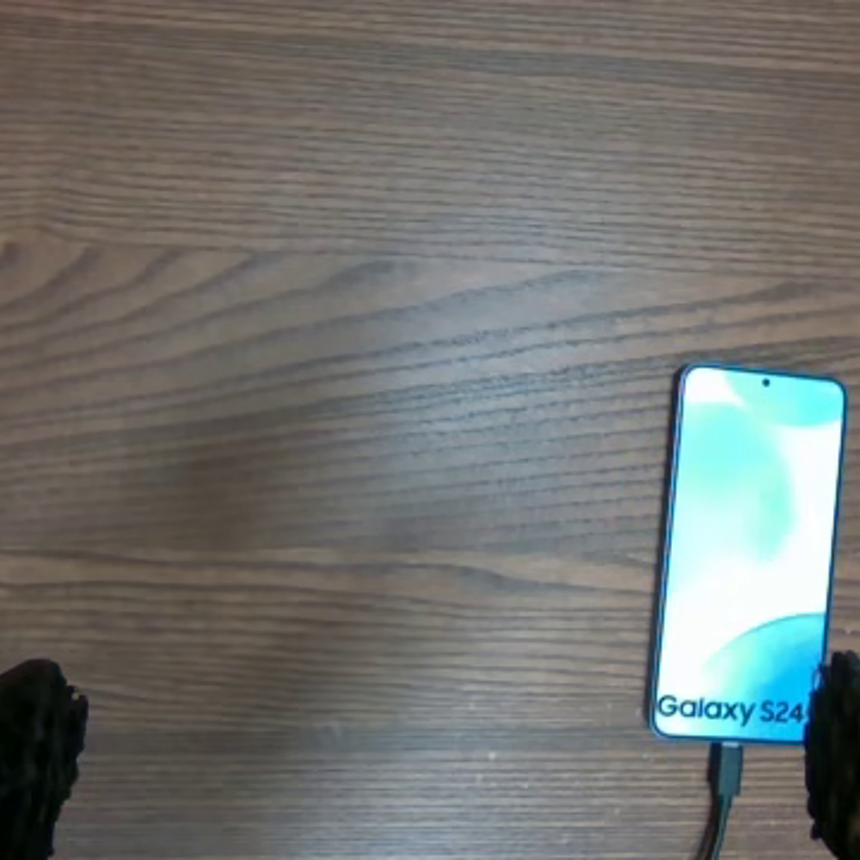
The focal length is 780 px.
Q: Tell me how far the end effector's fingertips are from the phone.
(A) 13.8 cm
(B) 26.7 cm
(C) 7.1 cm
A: B
